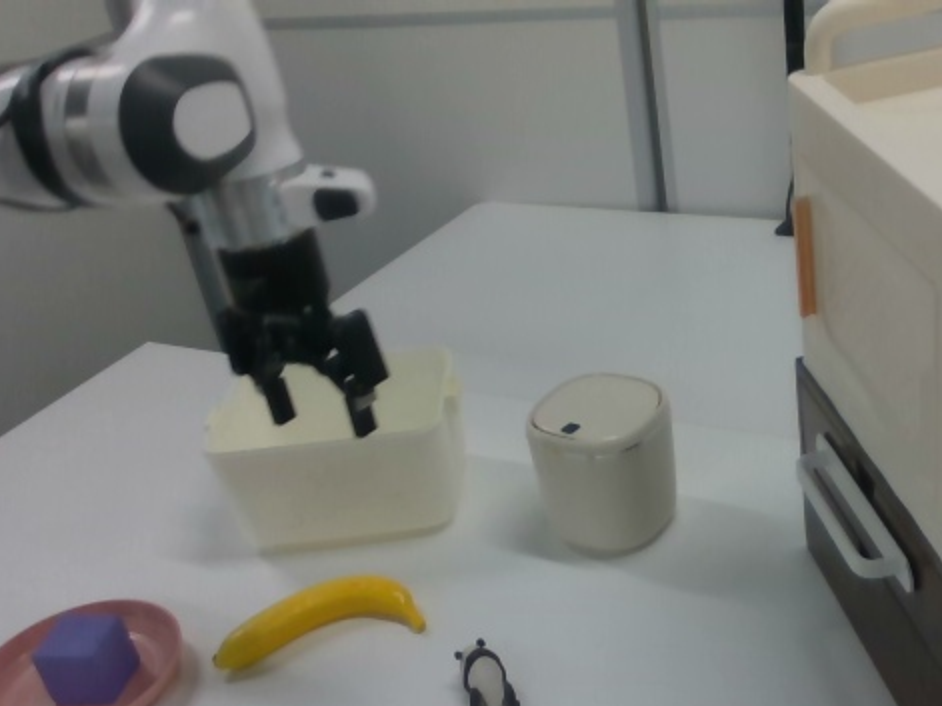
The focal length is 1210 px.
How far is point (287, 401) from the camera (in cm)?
102.4
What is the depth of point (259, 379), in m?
0.998
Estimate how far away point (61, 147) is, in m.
0.777
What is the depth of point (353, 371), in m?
0.933
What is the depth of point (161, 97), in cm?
76.3
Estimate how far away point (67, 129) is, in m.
0.770
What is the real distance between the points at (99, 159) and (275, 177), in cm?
13.3
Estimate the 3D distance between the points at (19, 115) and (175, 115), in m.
0.108
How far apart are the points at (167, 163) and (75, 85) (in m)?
0.075
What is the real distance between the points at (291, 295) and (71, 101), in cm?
20.4
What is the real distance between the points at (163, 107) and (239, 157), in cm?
7.7
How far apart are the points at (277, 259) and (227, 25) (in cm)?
16.4
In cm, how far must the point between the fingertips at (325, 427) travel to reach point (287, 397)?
4.8
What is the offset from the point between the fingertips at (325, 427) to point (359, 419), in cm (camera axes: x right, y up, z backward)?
3.7, 0.5, 3.8
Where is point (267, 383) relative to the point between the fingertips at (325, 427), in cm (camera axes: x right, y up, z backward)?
-4.8, 3.6, 0.1
